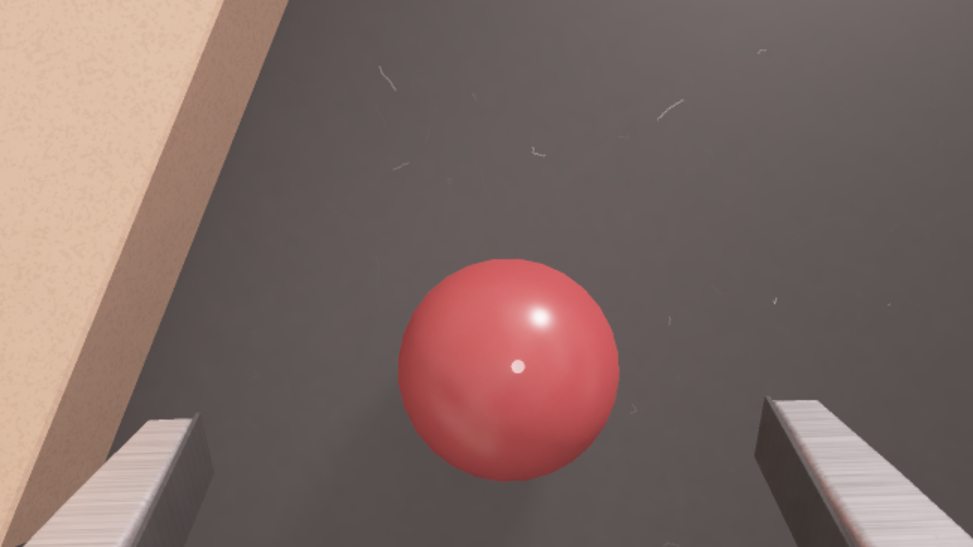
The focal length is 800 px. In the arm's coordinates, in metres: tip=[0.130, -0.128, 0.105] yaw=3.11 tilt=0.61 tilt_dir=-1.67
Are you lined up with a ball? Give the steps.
Ball: pixel (508, 370)
Where the gripper would land if lowered vertically: (480, 431)
Error right in the picture ≈ 0.006 m
Error up in the picture ≈ 0.010 m
Picture right, in the arm's axes = (cos(yaw), sin(yaw)) = (cos(3.11), sin(3.11)) = (-1.000, 0.032)
Picture up, in the arm's axes = (-sin(yaw), cos(yaw)) = (-0.032, -1.000)
Move = error right × picture right + error up × picture up = 0.006 × (-1.000, 0.032) + 0.010 × (-0.032, -1.000) = (-0.006, -0.010) m
Goal = tip + move = (0.130, -0.128) + (-0.006, -0.010) = (0.124, -0.138) m
Distance to move = √((-0.006)² + (-0.010)²) = 0.012 m
Lined up (within 0.02 m)? 0.012 < 0.02, so yes
